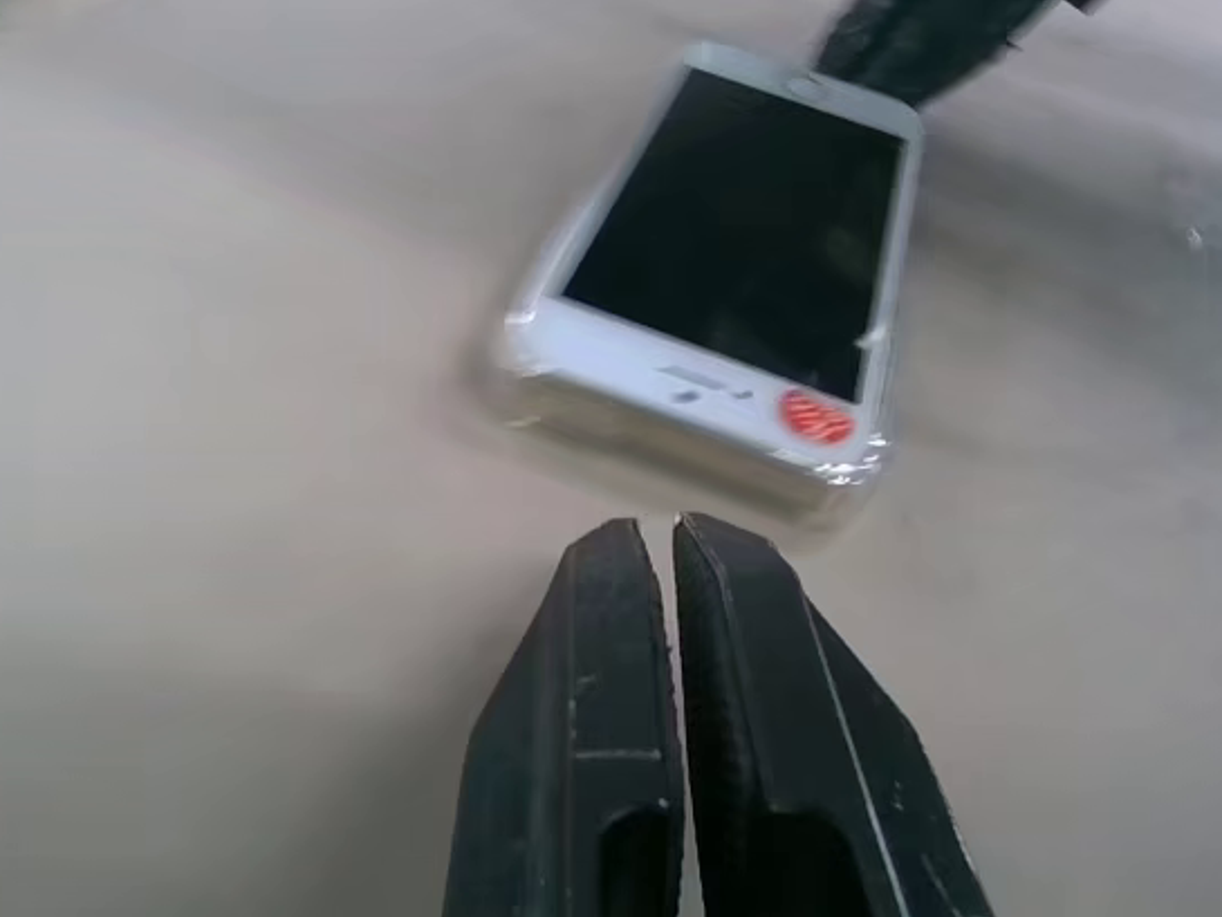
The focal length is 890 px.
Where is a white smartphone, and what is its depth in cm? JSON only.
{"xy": [702, 319], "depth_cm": 13.8}
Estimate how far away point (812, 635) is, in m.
0.070
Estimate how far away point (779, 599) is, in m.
0.073
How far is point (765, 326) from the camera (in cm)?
14.1
